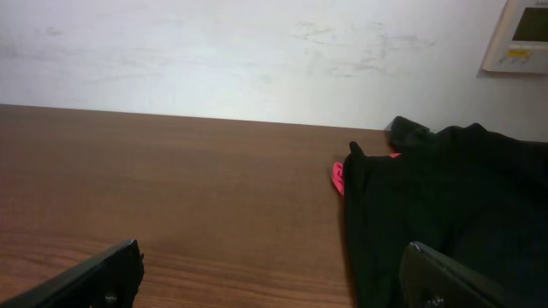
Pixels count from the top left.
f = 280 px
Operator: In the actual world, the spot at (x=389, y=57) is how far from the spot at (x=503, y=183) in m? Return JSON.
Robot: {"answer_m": 0.293}
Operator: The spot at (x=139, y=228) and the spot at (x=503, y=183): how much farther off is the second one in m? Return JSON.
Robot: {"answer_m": 0.062}
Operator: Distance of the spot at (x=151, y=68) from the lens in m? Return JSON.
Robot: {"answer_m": 0.603}
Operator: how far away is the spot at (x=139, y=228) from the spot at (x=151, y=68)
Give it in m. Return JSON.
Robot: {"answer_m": 0.399}
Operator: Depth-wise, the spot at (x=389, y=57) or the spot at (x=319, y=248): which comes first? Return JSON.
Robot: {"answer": "spot at (x=319, y=248)"}
